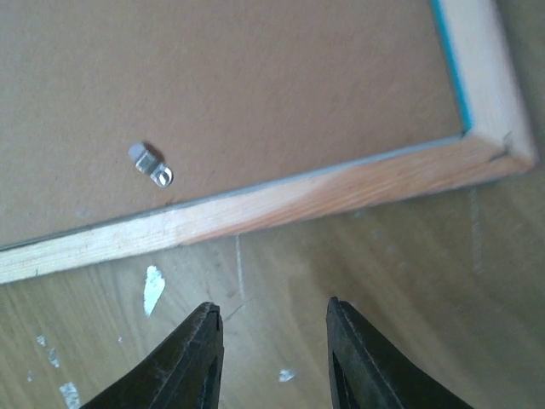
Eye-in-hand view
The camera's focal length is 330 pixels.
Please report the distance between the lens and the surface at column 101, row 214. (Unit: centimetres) ~15.9 centimetres
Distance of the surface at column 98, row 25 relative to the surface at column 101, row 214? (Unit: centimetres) ~9.2 centimetres
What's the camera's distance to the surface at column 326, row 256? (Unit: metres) ~0.136 metres
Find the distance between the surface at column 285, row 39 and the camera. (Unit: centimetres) ~14.2 centimetres
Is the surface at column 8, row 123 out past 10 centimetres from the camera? yes
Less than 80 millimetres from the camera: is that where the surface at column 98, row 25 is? no
